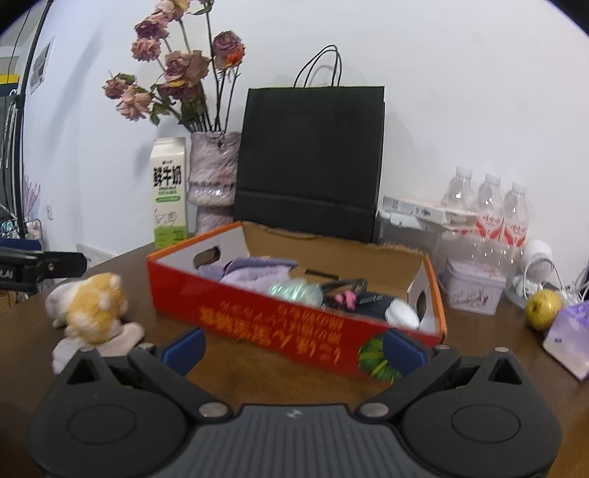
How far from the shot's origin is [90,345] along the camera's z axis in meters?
0.214

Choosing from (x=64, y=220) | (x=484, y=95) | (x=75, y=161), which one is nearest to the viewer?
(x=484, y=95)

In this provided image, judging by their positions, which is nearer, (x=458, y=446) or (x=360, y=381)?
(x=458, y=446)

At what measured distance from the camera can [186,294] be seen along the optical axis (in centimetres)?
28.0

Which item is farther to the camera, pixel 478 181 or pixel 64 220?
pixel 64 220

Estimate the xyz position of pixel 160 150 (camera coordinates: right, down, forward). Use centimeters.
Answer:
(-27.0, -23.0, 46.5)

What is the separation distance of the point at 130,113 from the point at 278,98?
278 mm

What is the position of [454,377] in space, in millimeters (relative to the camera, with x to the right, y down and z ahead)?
(53, 37, 74)

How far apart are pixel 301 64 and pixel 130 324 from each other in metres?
0.564

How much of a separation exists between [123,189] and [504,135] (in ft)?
3.411

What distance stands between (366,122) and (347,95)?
56 mm

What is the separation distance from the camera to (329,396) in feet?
0.715

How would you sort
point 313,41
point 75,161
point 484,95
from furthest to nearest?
point 75,161 > point 313,41 > point 484,95

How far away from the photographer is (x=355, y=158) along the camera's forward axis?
391 mm

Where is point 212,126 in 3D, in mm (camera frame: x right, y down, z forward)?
(-174, -292, 504)

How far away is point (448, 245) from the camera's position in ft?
1.409

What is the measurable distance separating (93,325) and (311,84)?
1.824ft

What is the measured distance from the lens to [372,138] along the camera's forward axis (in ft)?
1.209

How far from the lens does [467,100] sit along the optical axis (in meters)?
0.375

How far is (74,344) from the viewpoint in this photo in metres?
0.204

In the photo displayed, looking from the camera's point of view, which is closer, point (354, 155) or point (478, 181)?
point (354, 155)

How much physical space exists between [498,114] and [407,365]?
0.544 meters

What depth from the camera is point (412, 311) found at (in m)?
0.291
